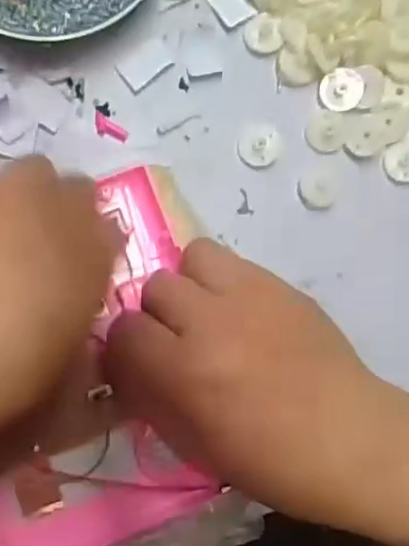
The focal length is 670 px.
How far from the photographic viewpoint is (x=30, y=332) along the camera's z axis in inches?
8.86

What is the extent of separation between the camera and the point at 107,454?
1.040ft

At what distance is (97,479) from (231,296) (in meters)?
0.123

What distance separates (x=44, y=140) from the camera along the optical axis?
355 millimetres

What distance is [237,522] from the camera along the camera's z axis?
324 mm

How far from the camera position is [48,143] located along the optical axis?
0.356m

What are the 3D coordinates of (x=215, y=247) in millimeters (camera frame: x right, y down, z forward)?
(4, -10, 282)

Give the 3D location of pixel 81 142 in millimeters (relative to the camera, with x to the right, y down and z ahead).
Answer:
(-68, -70, 360)

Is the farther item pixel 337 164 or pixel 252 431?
pixel 337 164

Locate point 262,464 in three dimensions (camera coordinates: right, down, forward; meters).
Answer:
(0.021, 0.071, 0.247)

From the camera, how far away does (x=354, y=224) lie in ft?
1.294

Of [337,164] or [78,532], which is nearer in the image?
[78,532]

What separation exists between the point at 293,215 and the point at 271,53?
0.091 m

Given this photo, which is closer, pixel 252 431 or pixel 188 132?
pixel 252 431

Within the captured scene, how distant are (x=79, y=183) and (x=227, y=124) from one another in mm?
130

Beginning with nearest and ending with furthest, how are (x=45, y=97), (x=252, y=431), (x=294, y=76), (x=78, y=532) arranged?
(x=252, y=431), (x=78, y=532), (x=45, y=97), (x=294, y=76)

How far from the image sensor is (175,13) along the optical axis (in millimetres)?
379

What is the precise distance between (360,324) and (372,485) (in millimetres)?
151

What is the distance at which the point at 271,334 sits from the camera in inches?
9.92

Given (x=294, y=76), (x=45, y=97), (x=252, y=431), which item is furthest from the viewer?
(x=294, y=76)

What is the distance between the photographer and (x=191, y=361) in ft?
0.812

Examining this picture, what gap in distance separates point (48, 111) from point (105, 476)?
193 mm

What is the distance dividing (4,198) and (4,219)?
16 mm
